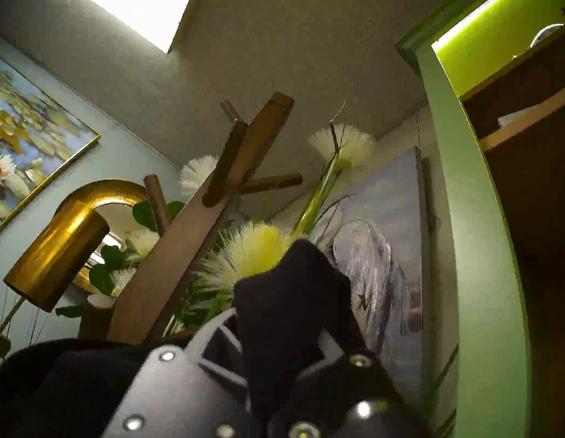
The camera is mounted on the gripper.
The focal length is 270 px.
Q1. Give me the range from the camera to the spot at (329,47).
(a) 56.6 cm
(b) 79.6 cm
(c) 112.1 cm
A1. (c) 112.1 cm

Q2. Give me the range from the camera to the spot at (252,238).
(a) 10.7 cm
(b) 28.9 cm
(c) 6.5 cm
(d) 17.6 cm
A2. (b) 28.9 cm

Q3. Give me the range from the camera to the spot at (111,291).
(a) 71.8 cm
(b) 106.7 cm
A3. (b) 106.7 cm

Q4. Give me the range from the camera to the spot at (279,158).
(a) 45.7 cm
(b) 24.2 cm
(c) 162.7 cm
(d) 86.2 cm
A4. (c) 162.7 cm

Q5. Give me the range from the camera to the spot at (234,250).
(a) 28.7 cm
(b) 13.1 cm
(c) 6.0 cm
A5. (a) 28.7 cm

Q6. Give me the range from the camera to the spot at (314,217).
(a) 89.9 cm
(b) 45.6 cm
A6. (b) 45.6 cm

